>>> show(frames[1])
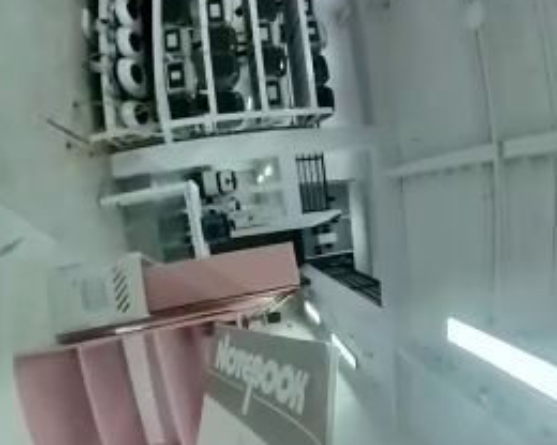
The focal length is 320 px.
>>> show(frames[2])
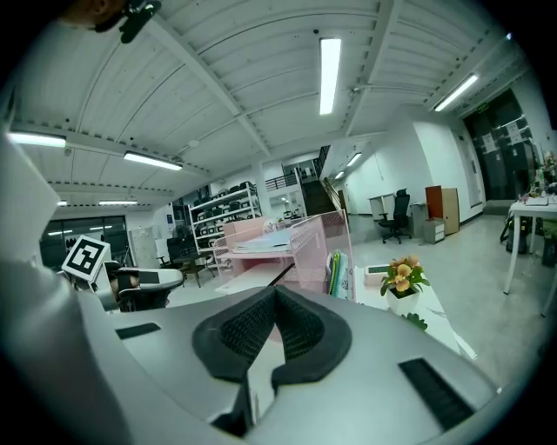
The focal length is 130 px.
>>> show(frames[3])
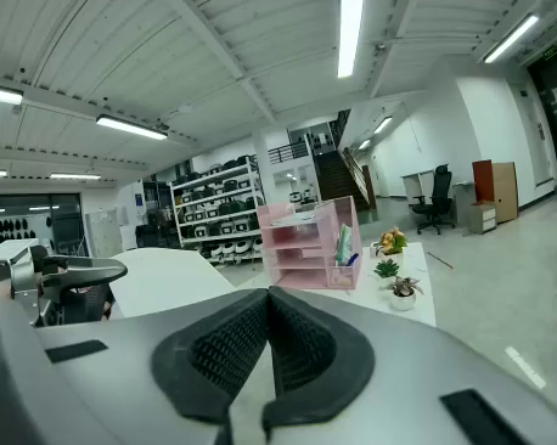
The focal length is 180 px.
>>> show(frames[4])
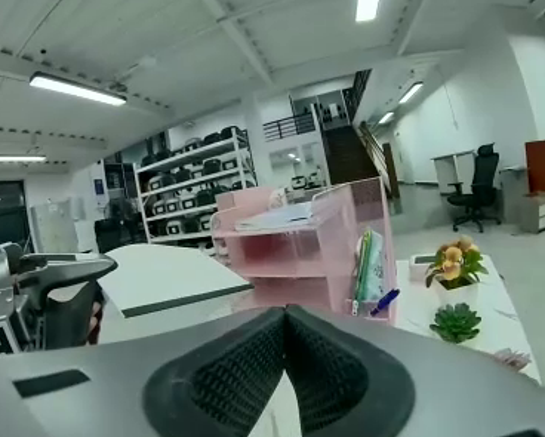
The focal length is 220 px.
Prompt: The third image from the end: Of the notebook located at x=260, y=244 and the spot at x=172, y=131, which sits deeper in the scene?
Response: I'd go with the spot at x=172, y=131.

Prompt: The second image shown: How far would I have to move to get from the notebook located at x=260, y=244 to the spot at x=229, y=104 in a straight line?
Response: Approximately 6.6 ft.

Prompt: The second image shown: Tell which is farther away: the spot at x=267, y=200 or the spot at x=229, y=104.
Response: That would be the spot at x=267, y=200.

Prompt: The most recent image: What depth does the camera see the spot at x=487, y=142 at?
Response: Maybe 7.8 ft.

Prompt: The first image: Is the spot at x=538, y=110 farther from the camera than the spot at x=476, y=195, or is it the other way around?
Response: Looks like the spot at x=476, y=195.

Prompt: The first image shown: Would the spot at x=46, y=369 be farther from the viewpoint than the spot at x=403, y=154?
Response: No

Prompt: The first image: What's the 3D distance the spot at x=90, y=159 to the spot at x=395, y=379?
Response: Just about 12.8 ft.

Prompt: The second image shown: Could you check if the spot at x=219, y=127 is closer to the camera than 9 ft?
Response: Yes

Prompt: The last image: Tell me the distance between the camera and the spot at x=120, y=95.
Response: Maybe 7.3 ft.

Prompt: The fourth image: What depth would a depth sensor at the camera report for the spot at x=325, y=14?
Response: Approximately 6.0 ft.

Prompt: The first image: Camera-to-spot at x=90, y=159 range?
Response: Maybe 7.8 ft.

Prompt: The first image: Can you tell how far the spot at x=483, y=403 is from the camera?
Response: 6.0 ft.

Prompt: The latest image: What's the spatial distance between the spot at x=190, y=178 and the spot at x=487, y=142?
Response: Close to 15.4 ft.

